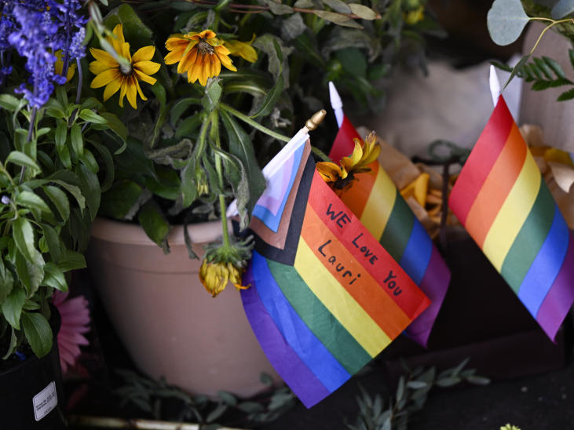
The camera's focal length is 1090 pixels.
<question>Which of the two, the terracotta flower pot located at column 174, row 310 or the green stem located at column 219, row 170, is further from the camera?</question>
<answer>the terracotta flower pot</answer>
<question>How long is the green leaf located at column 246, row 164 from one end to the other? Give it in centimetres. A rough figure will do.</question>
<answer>7 cm</answer>
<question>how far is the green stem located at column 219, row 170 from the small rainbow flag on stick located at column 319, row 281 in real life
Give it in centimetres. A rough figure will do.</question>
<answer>10 cm</answer>
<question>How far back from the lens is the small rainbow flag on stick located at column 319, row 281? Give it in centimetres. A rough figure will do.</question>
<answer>72 cm</answer>
